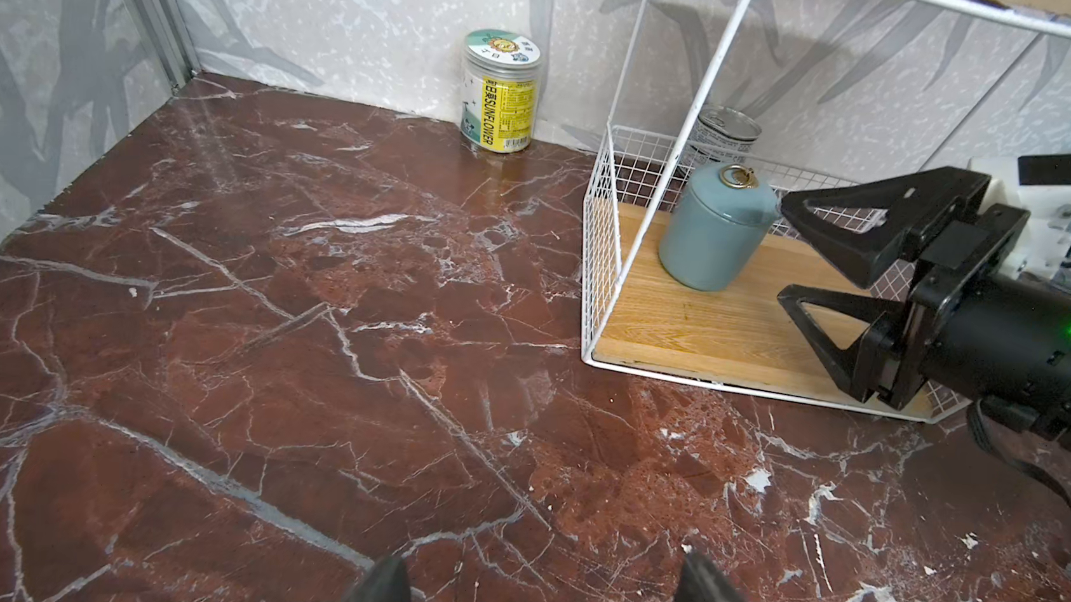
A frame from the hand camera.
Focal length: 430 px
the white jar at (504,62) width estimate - 8 centimeters
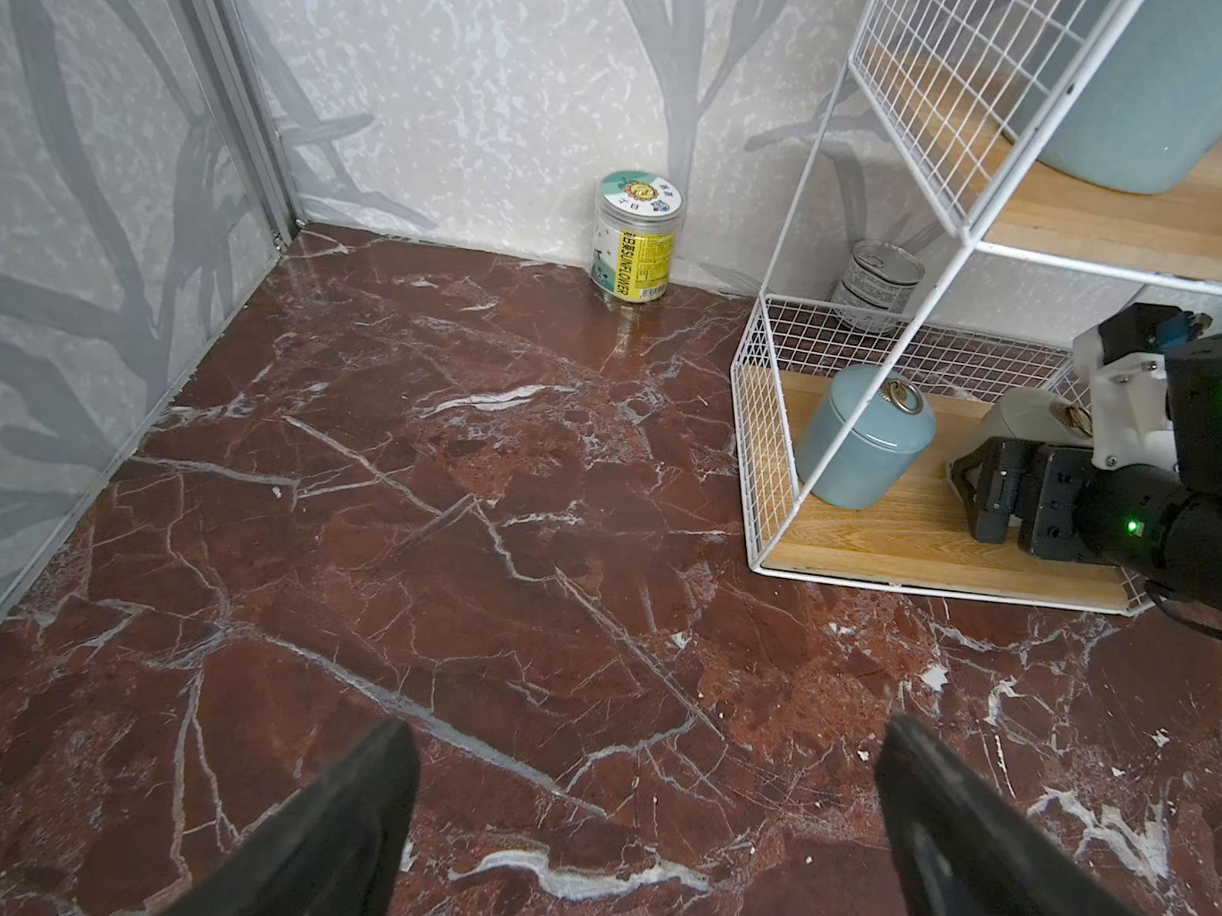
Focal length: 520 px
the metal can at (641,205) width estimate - 8 centimeters
